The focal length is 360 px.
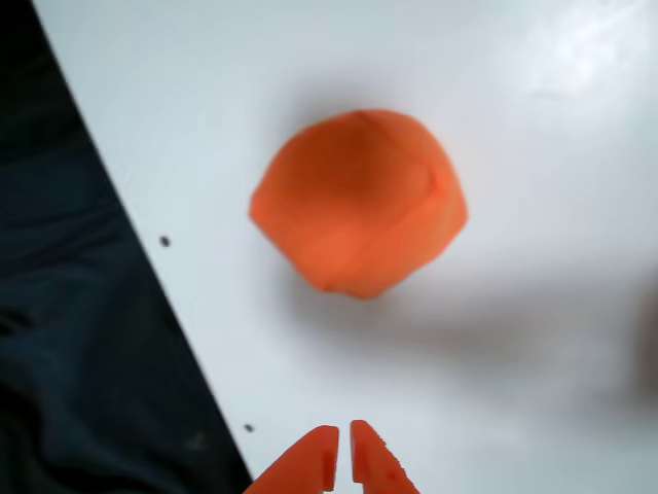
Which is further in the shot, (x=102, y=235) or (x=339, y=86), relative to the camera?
(x=102, y=235)

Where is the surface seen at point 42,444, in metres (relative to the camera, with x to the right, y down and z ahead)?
(-0.331, 0.223, 0.410)

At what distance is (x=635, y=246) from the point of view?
0.577ft

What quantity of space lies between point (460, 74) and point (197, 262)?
204mm

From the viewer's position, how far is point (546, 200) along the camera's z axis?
179 millimetres

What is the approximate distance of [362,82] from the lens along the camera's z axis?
18.1 centimetres

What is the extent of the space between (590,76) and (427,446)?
253 millimetres

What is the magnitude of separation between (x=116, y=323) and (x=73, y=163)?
175 mm

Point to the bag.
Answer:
[360, 201]

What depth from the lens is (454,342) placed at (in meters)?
0.227

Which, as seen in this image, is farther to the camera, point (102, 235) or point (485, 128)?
point (102, 235)

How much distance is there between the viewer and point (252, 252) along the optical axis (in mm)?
244

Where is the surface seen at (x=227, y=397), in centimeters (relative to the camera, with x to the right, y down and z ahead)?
(-8.7, 12.8, 31.5)

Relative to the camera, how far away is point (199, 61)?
0.200 m

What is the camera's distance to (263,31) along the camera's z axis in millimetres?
185

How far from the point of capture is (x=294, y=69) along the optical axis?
188 mm

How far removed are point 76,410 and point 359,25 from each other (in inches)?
17.96
